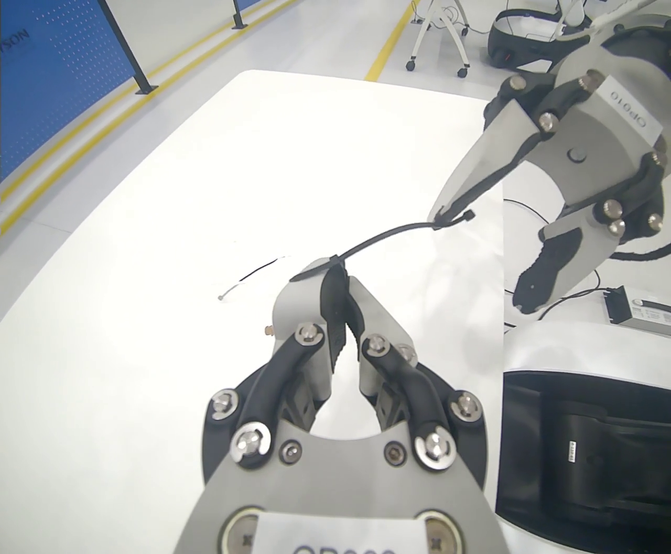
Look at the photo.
Of the spot at pixel (159, 241) and the spot at pixel (465, 136), the camera is closer to the spot at pixel (159, 241).
The spot at pixel (321, 146) has a depth from the camera of 427mm.
As far as I can tell, the spot at pixel (174, 277) is 308mm from the camera.
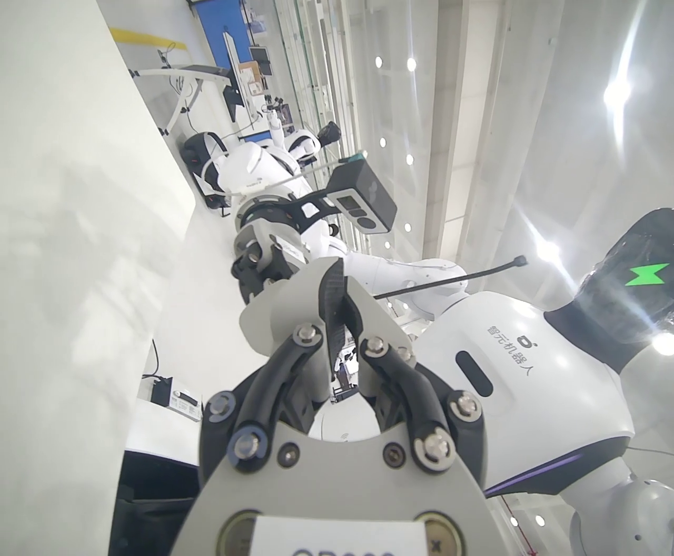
Of the spot at pixel (615, 351) and the spot at pixel (368, 71), the camera is closer to the spot at pixel (615, 351).
The spot at pixel (509, 165) has a depth from the camera of 2981mm.
As far as I can tell, the spot at pixel (79, 211) is 255mm from the camera.
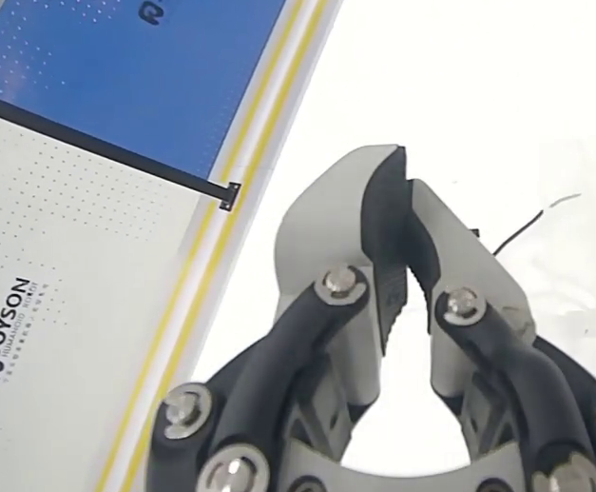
Of the spot at pixel (589, 282) and the spot at pixel (412, 463), the camera is closer to the spot at pixel (589, 282).
The spot at pixel (33, 335) has a depth from the camera of 1662mm.
As far as I can tell, the spot at pixel (540, 100) is 227mm from the camera.
